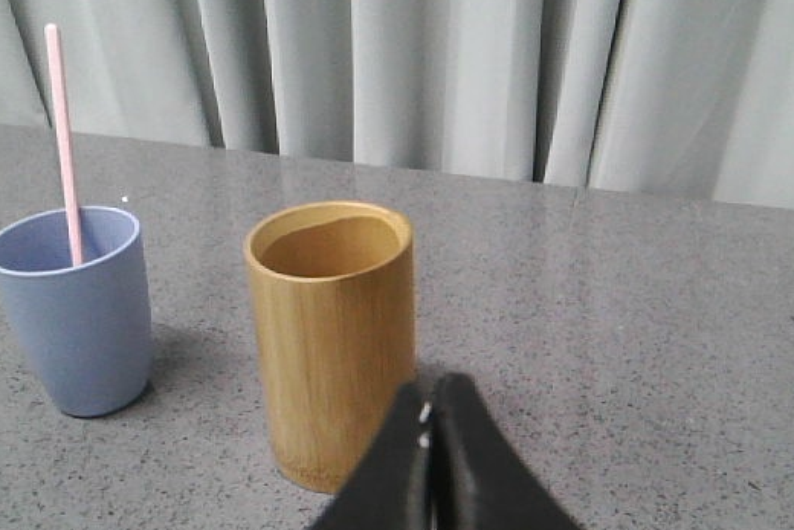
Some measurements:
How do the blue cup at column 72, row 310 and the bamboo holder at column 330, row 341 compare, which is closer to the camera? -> The bamboo holder.
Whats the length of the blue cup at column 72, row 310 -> 11.9 centimeters.
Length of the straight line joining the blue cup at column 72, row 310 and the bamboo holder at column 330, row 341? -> 14.9 centimeters.
